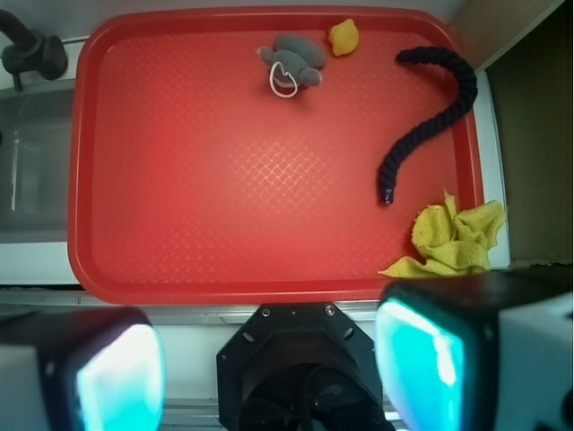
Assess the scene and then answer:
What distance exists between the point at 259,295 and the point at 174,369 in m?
0.117

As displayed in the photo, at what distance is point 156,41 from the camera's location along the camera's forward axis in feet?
0.992

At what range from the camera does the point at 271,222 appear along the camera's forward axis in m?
0.288

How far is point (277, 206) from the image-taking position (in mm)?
289

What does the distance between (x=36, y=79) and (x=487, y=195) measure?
511mm

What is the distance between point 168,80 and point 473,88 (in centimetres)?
30.3

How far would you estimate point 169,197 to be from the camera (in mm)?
289

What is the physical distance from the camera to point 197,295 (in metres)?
0.270

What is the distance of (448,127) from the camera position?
0.978 feet

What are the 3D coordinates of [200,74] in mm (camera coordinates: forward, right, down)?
(299, -74, -150)

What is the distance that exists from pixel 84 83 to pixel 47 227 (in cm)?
15.4

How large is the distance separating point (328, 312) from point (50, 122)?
34.9cm

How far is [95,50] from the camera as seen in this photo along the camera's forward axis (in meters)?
0.292

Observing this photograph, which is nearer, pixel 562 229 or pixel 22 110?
pixel 562 229

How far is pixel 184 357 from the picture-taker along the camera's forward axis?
11.26 inches

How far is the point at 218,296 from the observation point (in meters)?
0.269

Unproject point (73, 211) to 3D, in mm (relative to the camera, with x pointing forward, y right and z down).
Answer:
(275, -191, -8)

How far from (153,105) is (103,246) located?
5.91 inches

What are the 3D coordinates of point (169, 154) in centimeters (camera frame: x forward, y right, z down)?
(29.3, -10.3, -6.5)
